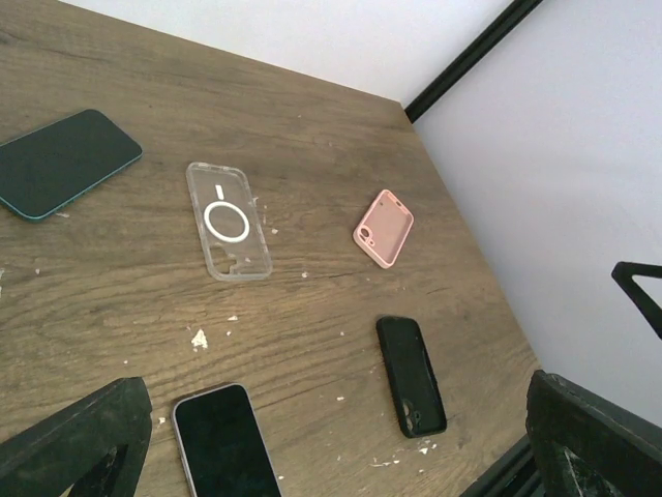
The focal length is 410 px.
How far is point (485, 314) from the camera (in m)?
0.715
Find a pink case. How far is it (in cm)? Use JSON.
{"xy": [384, 228], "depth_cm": 65.0}
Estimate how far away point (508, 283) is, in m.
0.833
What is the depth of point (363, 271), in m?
0.575
